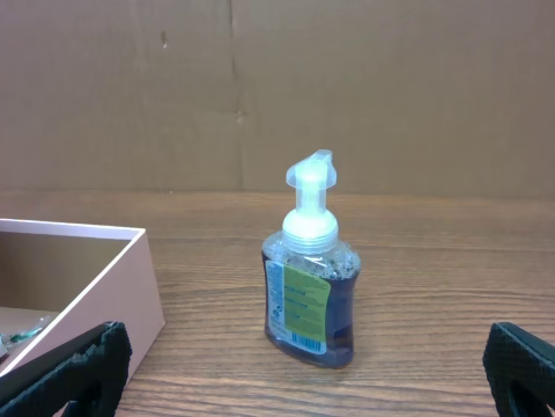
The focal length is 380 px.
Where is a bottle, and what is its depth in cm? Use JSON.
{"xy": [311, 262], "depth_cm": 27.6}
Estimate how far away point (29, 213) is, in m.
0.560
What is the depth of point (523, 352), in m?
0.079
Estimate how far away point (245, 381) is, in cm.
29.9
